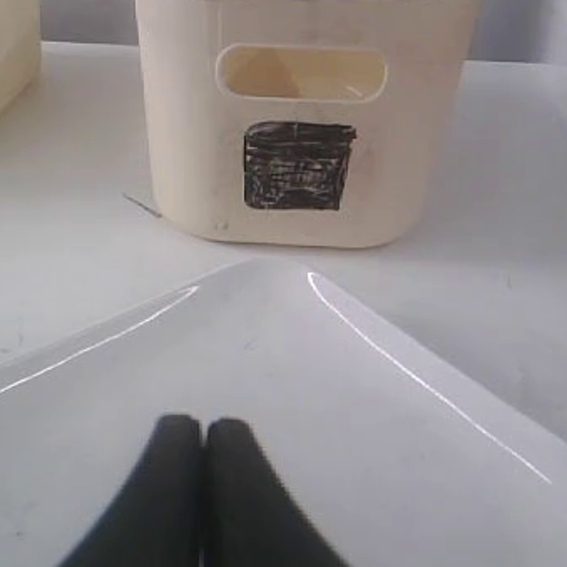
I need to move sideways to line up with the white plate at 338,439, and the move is 2.4 in to the right.
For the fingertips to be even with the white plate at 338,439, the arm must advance 7.6 in.
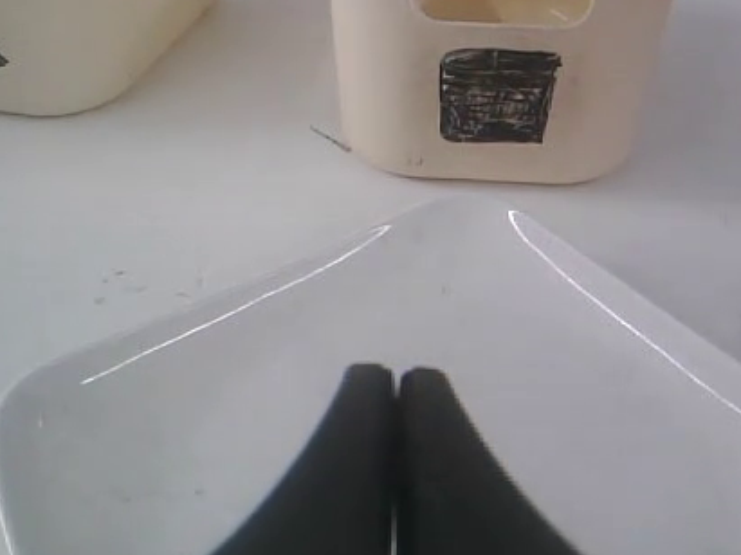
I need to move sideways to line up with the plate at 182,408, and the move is 3.1 in to the left.
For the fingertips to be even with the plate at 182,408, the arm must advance 7.4 in.
